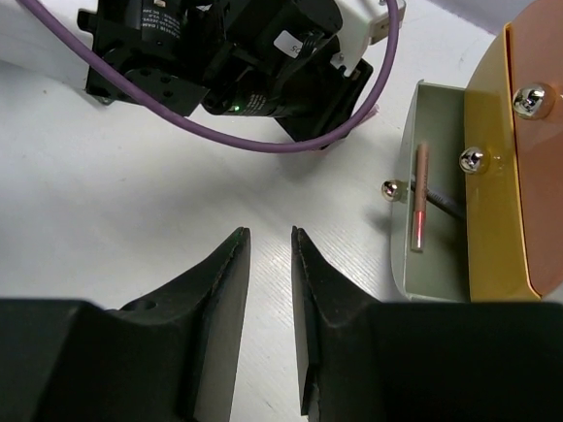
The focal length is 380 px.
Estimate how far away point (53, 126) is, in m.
0.50
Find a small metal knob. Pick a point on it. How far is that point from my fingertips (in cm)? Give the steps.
Where the fingertips would meet: pixel (270, 237), depth ~ 14.9 cm
Small metal knob: pixel (533, 101), depth ~ 22.7 cm
Ahead = object depth - fingertip depth = 22.7 - 14.9 = 7.8 cm
Right of the fingertips ~ 15.5 cm
Down from the fingertips ~ -7.3 cm
Total distance = sqrt(ahead**2 + right**2 + down**2) = sqrt(7.8**2 + 15.5**2 + (-7.3)**2) = 18.8 cm
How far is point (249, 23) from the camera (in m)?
0.24
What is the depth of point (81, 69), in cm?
23.7
